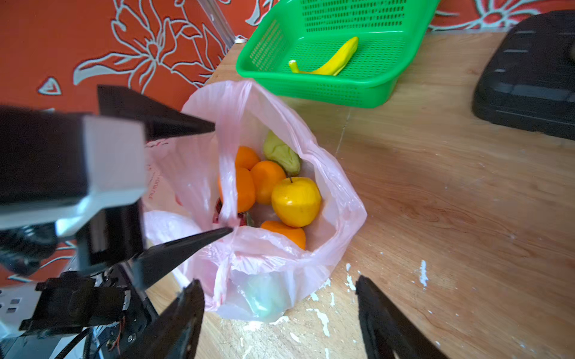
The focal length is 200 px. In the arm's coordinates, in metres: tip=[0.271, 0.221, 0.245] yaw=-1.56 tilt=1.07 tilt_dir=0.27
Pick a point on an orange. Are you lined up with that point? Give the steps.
Orange: pixel (268, 173)
Spot straight below the gripper: (350, 297)
Offset right in the picture: about -0.097 m
Offset up in the picture: about 0.176 m
Picture right, in the arm's axes = (cos(yaw), sin(yaw)) = (cos(-1.56), sin(-1.56)) = (0.011, -1.000)
Picture up, in the arm's axes = (-sin(yaw), cos(yaw)) = (1.000, 0.011)
Move = offset right * picture right + offset up * picture up = -0.097 * (0.011, -1.000) + 0.176 * (1.000, 0.011) = (0.175, 0.099) m
Goal = tip + move = (0.271, 0.221) + (0.175, 0.099) = (0.446, 0.320) m
Length of the move = sqrt(0.175^2 + 0.099^2) = 0.201 m
Lined up (within 0.02 m)? 0.201 >= 0.02, so no
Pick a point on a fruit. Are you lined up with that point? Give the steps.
Fruit: pixel (296, 197)
Spot straight below the gripper: (350, 297)
Offset right in the picture: about -0.044 m
Offset up in the picture: about 0.118 m
Picture right, in the arm's axes = (cos(yaw), sin(yaw)) = (cos(-1.56), sin(-1.56)) = (0.011, -1.000)
Picture up, in the arm's axes = (-sin(yaw), cos(yaw)) = (1.000, 0.011)
Move = offset right * picture right + offset up * picture up = -0.044 * (0.011, -1.000) + 0.118 * (1.000, 0.011) = (0.118, 0.045) m
Goal = tip + move = (0.271, 0.221) + (0.118, 0.045) = (0.389, 0.266) m
Length of the move = sqrt(0.118^2 + 0.045^2) = 0.126 m
Lined up (within 0.02 m)? 0.126 >= 0.02, so no
